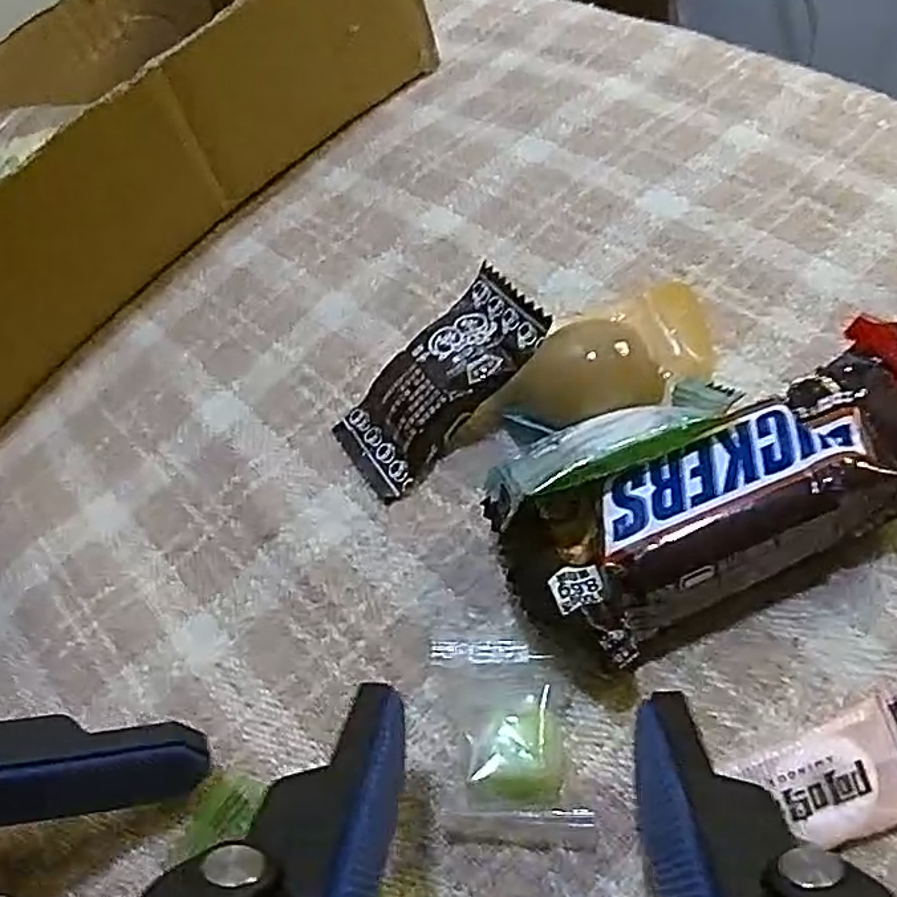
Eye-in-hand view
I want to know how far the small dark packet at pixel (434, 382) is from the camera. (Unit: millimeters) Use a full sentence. The camera sees the small dark packet at pixel (434, 382) at a depth of 168 millimeters.
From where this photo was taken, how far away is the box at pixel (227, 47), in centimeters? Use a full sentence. From the lens, the box at pixel (227, 47) is about 20 centimeters away.
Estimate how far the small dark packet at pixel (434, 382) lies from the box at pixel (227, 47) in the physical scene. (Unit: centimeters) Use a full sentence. A straight line from the box at pixel (227, 47) to the small dark packet at pixel (434, 382) would be 13 centimeters long.
